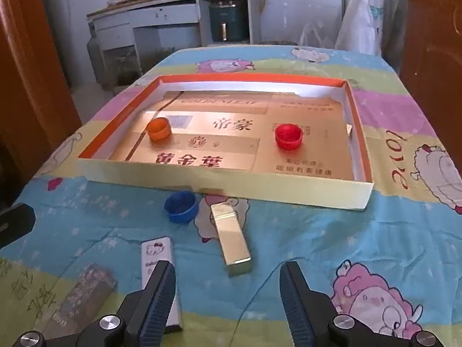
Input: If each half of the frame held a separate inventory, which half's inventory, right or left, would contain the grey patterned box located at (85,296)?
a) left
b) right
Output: a
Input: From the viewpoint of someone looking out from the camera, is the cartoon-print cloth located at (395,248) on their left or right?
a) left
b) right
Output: b
